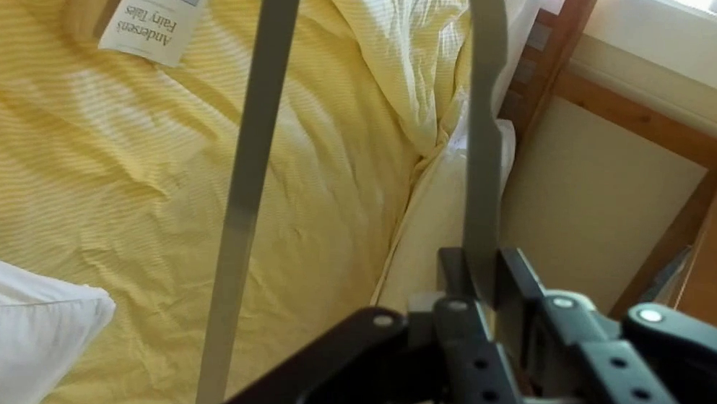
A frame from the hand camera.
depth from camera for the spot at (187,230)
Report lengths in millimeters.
The depth is 832 millimeters.
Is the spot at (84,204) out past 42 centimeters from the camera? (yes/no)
Yes.
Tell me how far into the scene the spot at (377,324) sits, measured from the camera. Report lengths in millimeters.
I'd say 116 millimeters.
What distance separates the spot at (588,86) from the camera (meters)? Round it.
That's 1.43 meters.
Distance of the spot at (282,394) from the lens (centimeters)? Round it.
About 10 centimeters.
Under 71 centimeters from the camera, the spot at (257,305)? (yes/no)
No.
